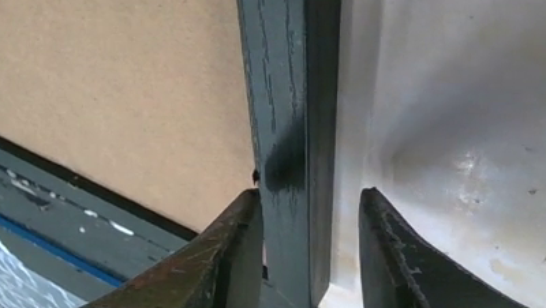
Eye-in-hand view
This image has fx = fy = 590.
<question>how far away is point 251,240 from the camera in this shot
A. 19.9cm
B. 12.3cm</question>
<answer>B.</answer>
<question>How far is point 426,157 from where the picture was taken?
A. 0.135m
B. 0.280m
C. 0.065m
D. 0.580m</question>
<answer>A.</answer>
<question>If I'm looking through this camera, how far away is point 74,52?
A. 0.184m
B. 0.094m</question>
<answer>A.</answer>
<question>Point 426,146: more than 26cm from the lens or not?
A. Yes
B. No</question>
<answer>B.</answer>
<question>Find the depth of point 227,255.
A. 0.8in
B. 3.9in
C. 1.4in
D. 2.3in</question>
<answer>B.</answer>
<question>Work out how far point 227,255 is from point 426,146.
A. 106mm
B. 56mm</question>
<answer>B.</answer>
